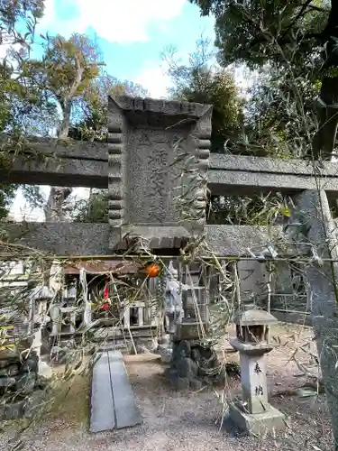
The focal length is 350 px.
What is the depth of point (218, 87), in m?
5.39
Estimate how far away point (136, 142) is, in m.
2.29
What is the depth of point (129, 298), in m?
1.72
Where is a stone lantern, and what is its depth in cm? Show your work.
Position in the image: (254, 373)
Opposite edges: (251, 310), (257, 433)
Size in pixels = √((257 − 251)² + (433 − 310)²) = 123 px
True size ≈ 118.8 cm
Depth = focal length × true size / size in pixels = 350 × 118.8 / 123 = 338.0 cm
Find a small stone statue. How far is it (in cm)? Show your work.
Position in the image: (173, 298)
Opposite edges: (170, 261), (173, 333)
Size in pixels = √((173 − 170)² + (333 − 261)²) = 72 px
True size ≈ 93.4 cm
Depth = focal length × true size / size in pixels = 350 × 93.4 / 72 = 454.0 cm
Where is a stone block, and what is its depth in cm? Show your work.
Position in the image: (257, 419)
Opposite edges: (229, 415), (286, 425)
Size in pixels = √((286 − 229)² + (425 − 415)²) = 58 px
True size ≈ 52.7 cm
Depth = focal length × true size / size in pixels = 350 × 52.7 / 58 = 318.0 cm
